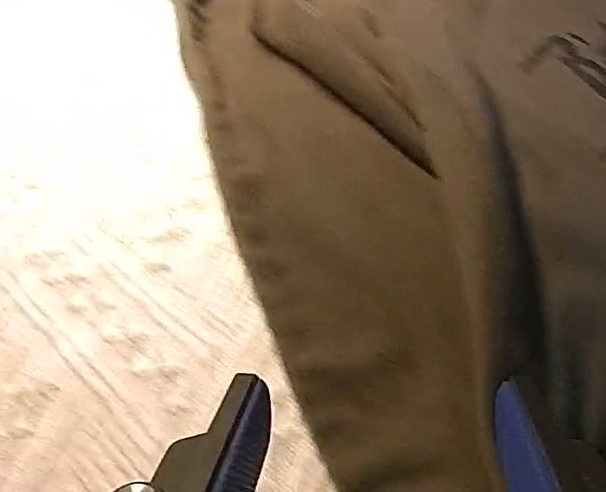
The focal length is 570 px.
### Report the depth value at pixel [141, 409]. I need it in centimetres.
16.1

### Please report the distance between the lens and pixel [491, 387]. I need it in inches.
5.3

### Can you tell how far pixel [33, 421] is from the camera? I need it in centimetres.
15.8

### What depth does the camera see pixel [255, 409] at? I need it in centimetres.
10.7

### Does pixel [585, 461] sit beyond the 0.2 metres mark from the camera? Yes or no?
No.

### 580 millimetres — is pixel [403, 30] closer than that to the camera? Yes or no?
Yes.

